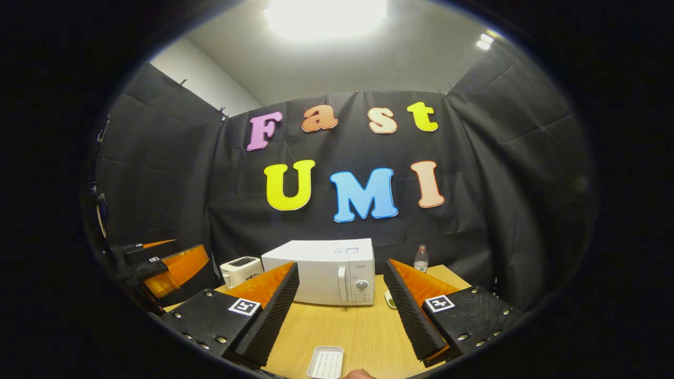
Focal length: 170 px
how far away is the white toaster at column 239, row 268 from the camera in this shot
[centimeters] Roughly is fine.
The depth is 58 cm.
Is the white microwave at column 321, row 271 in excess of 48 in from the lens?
No.
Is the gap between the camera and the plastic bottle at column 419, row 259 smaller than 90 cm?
Yes.
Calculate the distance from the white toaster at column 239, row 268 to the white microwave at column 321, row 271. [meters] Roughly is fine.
About 0.39 m apart.
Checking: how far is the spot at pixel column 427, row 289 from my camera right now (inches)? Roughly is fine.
Roughly 3 in from the viewpoint.
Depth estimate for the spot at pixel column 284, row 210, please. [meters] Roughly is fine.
Maybe 0.91 m.
